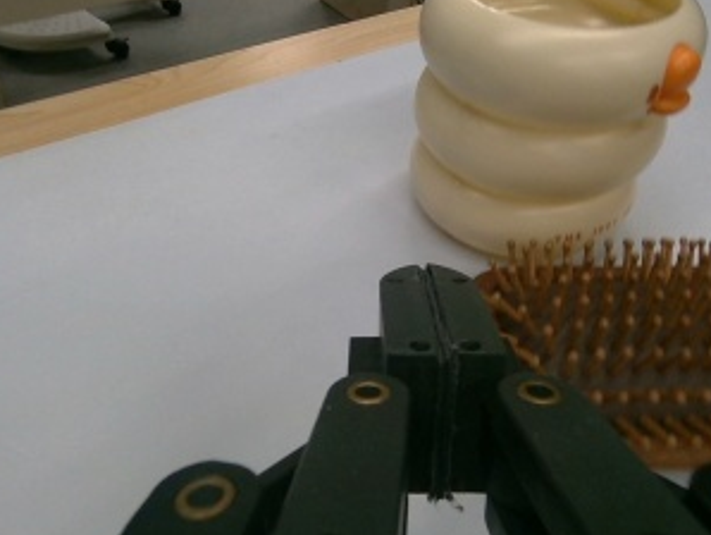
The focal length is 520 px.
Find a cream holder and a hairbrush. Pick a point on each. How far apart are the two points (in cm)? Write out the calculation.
Cream holder: at (561, 70), depth ≈ 16.3 cm
Hairbrush: at (688, 330), depth ≈ 17.1 cm
Difference across the image ≈ 9.4 cm
Depth difference = 17.1 - 16.3 = 0.8 cm
Distance = √(difference across the image² + depth difference²) = √(9.4² + 0.8²) = 9.4 cm
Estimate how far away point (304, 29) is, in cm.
179.6
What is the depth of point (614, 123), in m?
0.176
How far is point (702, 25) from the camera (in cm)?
17.4
